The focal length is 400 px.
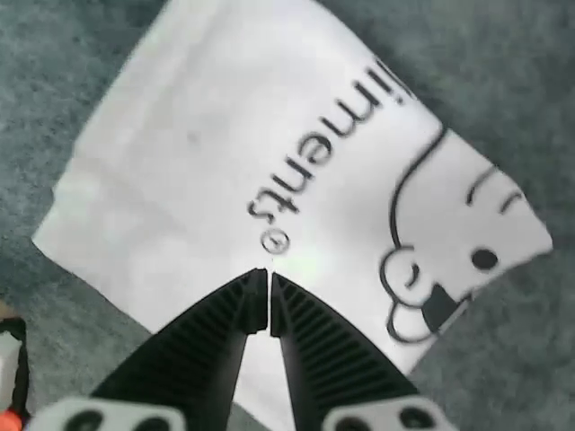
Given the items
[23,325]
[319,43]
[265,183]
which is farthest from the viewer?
[23,325]

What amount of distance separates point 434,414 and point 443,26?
13.9cm

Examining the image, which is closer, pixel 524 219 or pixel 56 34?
pixel 56 34

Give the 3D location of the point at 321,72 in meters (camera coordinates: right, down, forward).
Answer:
(0.010, -0.056, 0.159)

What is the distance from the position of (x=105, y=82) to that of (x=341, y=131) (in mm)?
97

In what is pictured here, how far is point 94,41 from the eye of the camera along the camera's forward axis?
15.7 cm

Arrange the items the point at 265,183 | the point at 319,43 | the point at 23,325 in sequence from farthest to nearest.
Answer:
the point at 23,325
the point at 265,183
the point at 319,43

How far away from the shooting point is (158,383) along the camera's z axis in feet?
0.27

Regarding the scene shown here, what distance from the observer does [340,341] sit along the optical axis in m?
0.10

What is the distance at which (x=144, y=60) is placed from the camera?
6.29 inches

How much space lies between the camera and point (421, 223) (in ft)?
0.61

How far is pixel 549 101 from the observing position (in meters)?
0.17

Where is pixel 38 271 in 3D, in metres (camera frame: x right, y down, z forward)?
(-0.125, 0.027, 0.197)

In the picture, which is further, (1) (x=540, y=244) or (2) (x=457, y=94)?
(1) (x=540, y=244)

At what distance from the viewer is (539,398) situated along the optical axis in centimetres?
23.1

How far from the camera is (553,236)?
0.625 ft

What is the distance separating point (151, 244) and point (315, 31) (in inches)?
4.67

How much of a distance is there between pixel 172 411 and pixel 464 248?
15.7 centimetres

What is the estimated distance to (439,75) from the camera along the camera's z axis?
16.2 centimetres

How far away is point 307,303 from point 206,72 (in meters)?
0.10

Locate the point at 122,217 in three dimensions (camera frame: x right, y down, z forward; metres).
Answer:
(-0.080, 0.001, 0.186)

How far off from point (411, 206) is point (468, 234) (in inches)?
1.24

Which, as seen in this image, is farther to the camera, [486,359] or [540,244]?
[486,359]
